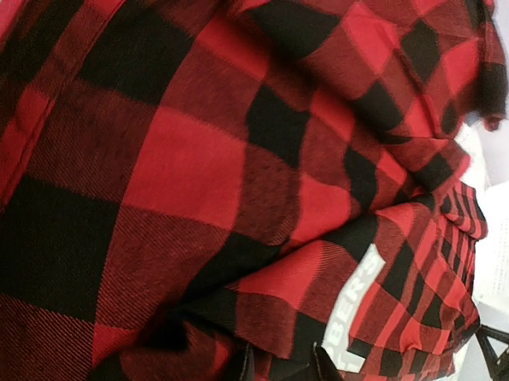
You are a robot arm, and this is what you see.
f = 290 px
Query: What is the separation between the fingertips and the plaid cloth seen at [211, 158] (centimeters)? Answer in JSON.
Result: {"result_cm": 7.8}
